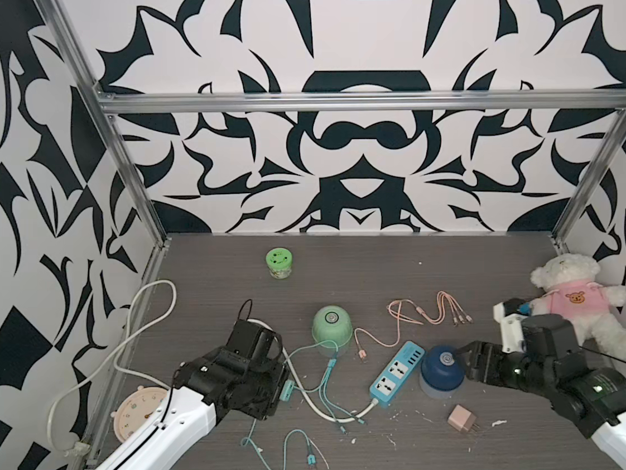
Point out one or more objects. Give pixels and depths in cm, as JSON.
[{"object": "green lidded round tin", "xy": [279, 261], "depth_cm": 109.9}, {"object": "pink charger plug cube", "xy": [461, 418], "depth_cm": 86.5}]
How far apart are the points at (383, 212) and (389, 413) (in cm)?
57.1
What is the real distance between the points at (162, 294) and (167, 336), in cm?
13.0
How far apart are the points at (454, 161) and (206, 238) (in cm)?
72.5
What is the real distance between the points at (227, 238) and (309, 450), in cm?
66.2
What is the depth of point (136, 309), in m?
1.122
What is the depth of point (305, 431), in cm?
87.1
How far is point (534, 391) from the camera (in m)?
0.622
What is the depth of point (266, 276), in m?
1.116
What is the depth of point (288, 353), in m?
0.966
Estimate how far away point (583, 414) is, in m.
0.523
